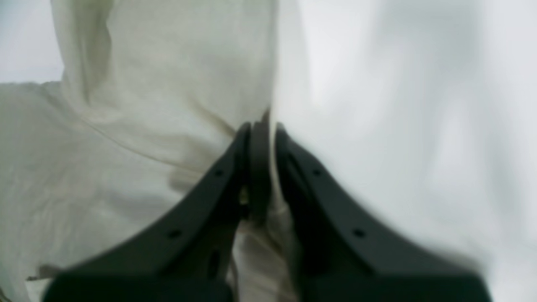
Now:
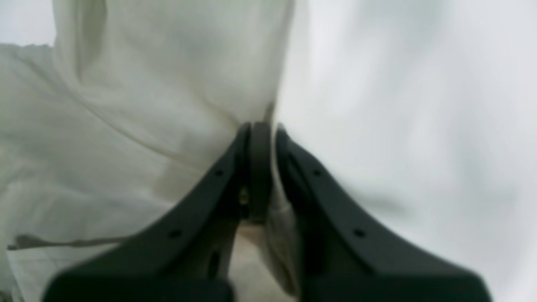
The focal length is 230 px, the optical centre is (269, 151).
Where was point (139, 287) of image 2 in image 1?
on the gripper
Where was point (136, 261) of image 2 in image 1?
on the gripper
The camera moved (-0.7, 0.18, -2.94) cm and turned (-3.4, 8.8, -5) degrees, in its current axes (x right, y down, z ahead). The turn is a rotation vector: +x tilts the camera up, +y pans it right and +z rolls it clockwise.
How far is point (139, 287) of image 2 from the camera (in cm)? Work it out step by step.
Match in image 1: it moves with the camera, so can't triangulate
Estimated depth ≈ 3.9 cm
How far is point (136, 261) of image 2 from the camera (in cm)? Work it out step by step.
Match in image 1: it moves with the camera, so can't triangulate
Estimated depth ≈ 4.9 cm
